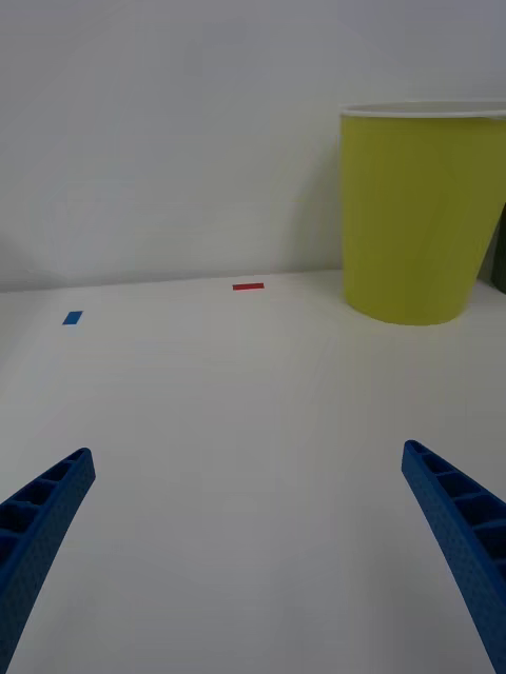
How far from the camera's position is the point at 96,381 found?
1.420 feet

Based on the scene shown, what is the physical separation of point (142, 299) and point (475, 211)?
42.5 centimetres

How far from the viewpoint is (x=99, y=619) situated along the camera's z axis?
240mm

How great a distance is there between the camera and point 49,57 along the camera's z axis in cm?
48.7

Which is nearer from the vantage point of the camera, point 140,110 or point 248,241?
point 140,110

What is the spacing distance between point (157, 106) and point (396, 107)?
0.30 meters

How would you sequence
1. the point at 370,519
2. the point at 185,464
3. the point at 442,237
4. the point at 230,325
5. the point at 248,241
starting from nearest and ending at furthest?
the point at 370,519 → the point at 185,464 → the point at 442,237 → the point at 230,325 → the point at 248,241

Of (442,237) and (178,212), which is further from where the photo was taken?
(178,212)

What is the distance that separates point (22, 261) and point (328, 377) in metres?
0.49

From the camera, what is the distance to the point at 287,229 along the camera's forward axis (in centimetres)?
61.2

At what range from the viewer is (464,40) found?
503 millimetres

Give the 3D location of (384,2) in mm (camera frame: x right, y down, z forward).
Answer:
(155, -393, 479)

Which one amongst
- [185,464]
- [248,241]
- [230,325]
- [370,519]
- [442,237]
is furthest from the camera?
[248,241]

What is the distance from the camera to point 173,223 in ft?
1.97

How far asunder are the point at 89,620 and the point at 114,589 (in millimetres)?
20

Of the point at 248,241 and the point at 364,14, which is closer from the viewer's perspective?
the point at 364,14

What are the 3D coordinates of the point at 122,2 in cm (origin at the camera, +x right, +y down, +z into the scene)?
(-14.6, -38.1, 46.5)

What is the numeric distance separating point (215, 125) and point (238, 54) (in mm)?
84

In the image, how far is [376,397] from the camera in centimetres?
39.2

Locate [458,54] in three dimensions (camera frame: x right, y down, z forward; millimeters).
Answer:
(256, -354, 509)

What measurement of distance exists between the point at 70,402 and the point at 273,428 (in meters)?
0.20

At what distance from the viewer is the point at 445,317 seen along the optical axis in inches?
19.47

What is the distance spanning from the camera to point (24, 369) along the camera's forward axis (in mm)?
458
